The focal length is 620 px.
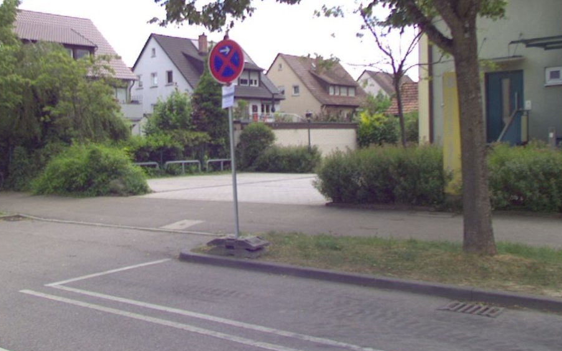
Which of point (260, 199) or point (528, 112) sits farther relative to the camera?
point (528, 112)

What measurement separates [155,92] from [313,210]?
42820 millimetres

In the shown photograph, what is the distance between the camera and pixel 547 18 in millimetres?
19381

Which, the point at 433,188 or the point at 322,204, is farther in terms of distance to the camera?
the point at 322,204

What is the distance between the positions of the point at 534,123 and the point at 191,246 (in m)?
13.4

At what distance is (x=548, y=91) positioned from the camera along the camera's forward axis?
1951 cm

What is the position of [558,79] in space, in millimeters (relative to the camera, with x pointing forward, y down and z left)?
(19406, -2698, -7800)

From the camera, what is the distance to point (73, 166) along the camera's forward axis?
17.1 meters

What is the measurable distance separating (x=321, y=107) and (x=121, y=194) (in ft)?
165

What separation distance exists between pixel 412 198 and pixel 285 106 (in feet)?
184

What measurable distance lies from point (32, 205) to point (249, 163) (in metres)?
13.7

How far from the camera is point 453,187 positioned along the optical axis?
1212cm

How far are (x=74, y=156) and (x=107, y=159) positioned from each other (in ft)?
5.01

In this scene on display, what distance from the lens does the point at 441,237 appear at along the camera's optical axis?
968 centimetres

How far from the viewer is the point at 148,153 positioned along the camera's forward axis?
2397 cm

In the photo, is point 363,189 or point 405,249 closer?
point 405,249

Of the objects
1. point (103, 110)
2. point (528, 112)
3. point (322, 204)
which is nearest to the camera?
point (322, 204)

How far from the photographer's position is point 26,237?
11.0 metres

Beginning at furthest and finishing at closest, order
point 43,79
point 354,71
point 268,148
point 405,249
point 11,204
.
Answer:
1. point 268,148
2. point 43,79
3. point 11,204
4. point 354,71
5. point 405,249

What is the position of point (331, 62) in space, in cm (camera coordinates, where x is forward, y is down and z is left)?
(1180, -205, -89)

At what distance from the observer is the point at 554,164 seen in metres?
11.4

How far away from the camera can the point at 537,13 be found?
1948 centimetres

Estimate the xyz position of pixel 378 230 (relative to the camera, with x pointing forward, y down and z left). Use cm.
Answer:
(1048, 85, -152)
